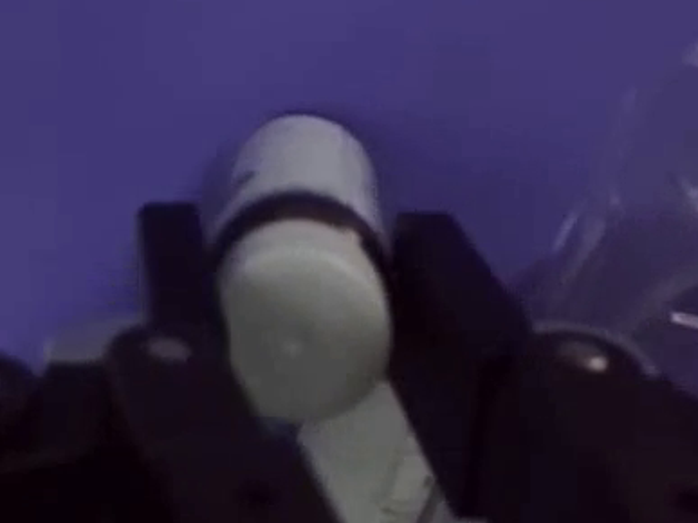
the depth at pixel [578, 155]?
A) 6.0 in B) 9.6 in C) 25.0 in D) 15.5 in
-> B) 9.6 in
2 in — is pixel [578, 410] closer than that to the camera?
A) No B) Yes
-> A) No
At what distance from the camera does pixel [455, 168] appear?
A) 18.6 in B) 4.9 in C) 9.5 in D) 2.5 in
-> C) 9.5 in
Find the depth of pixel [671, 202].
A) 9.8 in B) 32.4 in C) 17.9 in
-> A) 9.8 in
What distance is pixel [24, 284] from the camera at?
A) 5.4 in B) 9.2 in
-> B) 9.2 in
